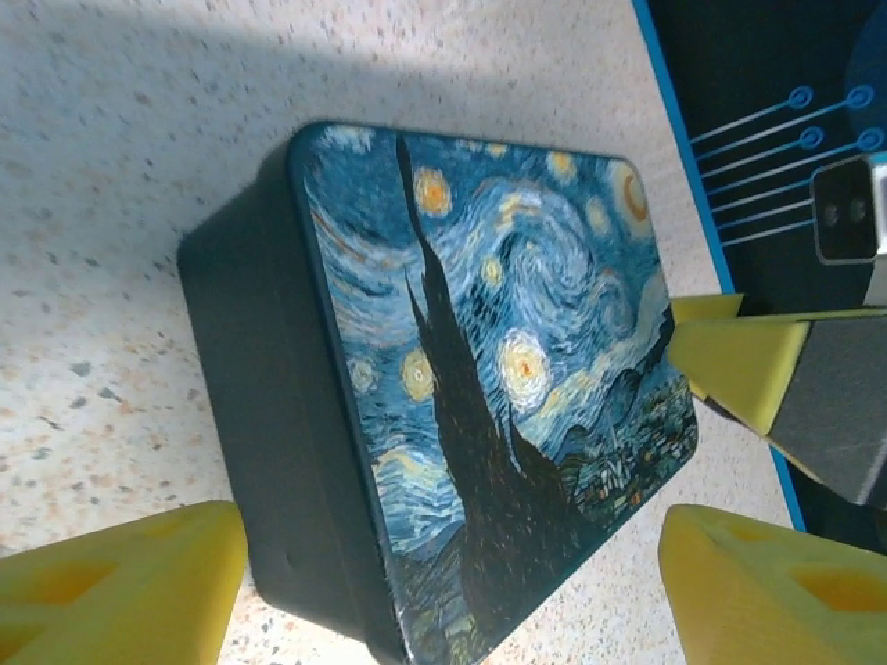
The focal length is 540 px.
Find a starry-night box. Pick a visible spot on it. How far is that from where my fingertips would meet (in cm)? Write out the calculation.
Where the fingertips would meet: pixel (450, 529), depth ~ 9.3 cm
Starry-night box: pixel (433, 315), depth ~ 13.1 cm
Ahead = object depth - fingertip depth = 13.1 - 9.3 = 3.8 cm
Right of the fingertips ~ -0.4 cm
Down from the fingertips ~ -3.8 cm
Straight-line distance = sqrt(ahead**2 + right**2 + down**2) = sqrt(3.8**2 + (-0.4)**2 + (-3.8)**2) = 5.4 cm
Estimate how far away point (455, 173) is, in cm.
14.5
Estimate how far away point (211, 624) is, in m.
0.082
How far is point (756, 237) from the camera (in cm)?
53.5
